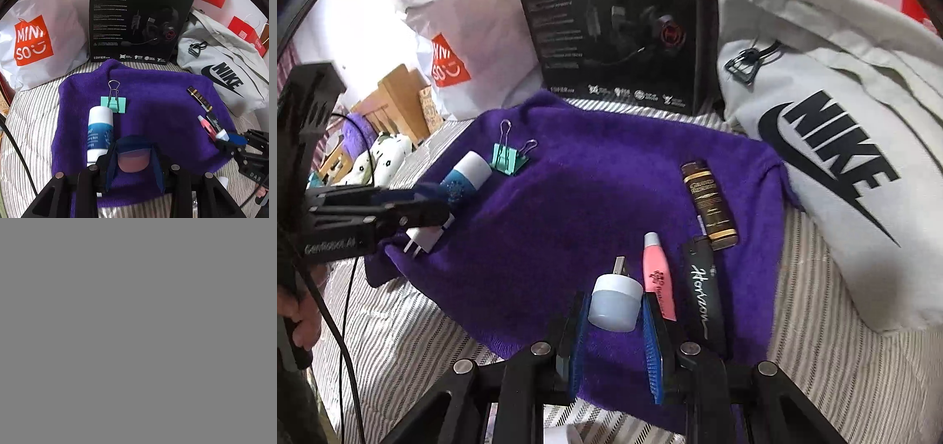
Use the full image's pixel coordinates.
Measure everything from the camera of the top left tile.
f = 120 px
**Question:** Guess how far the spot at (178, 139) is from the lens. (in inches) Round it. Leave out the unit.
**Answer:** 7

**Question:** How long would a straight line from the spot at (121, 55) to the purple towel at (154, 107) be (inches)? Round it. Leave out the unit.
**Answer:** 6

**Question:** Depth of the pink jar at (134, 160) from the viewer (inches)? Round it. Leave out the unit.
**Answer:** 4

**Question:** Could you estimate how far the spot at (74, 97) is from the camera (inches)? Round it. Leave out the unit.
**Answer:** 7

**Question:** hey which is further back, the spot at (97, 86) or the spot at (121, 55)
**Answer:** spot at (121, 55)

**Question:** Quick one: depth of the purple towel at (154, 107) (inches)? Round it. Leave out the unit.
**Answer:** 8

**Question:** Which is the far one, the spot at (214, 153) or the spot at (147, 43)?
**Answer:** spot at (147, 43)

